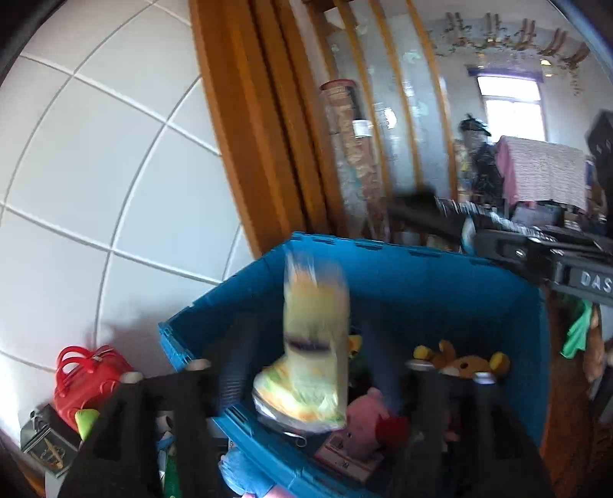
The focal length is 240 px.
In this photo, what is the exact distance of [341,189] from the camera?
118.4 cm

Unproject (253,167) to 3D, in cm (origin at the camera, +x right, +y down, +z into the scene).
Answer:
(-17.3, -30.4, 73.0)

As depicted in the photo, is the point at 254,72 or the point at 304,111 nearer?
the point at 254,72

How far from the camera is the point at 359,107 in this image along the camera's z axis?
107.6 cm

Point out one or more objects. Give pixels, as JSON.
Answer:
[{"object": "blue plastic crate", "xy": [422, 276]}, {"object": "red bag", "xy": [84, 379]}, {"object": "yellow snack packet", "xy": [313, 344]}, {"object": "pink plush", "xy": [368, 417]}, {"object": "dark box", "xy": [46, 440]}, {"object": "white tiled wall", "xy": [95, 172]}]

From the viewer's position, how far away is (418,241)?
1.41m

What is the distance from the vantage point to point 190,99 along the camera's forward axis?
59.8 centimetres

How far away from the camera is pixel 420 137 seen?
108.0 centimetres

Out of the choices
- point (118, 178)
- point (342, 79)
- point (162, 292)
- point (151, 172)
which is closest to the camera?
point (118, 178)

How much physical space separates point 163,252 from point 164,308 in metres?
0.18

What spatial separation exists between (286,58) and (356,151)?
603 millimetres

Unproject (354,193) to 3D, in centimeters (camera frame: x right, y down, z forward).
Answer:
(25.7, -34.9, 120.6)

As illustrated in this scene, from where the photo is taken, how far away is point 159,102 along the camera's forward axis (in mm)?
521

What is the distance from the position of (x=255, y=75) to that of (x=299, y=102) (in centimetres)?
23.4

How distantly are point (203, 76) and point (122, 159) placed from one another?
35.7 cm

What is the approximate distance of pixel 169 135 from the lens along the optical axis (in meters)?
0.58

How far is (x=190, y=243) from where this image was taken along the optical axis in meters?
0.72
